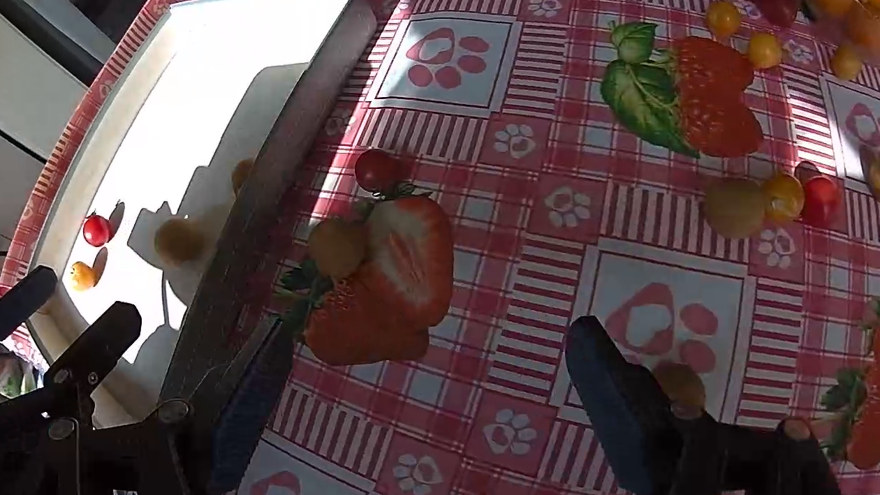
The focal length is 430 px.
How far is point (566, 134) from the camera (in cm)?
18.6
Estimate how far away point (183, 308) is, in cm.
20.6
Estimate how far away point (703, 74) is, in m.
0.176
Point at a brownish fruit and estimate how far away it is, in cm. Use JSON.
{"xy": [734, 208], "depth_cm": 13.3}
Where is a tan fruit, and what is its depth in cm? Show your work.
Pixel: (336, 246)
Edge pixels: (322, 220), (357, 268)
Apparent size = sqrt((357 - 322)^2 + (268 - 220)^2) = 59 px
Physical size ≈ 2.5 cm
Depth = focal length * physical size / apparent size = 430 * 2.5 / 59 = 18.2 cm
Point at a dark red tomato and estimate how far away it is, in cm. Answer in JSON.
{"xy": [378, 170], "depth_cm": 19.0}
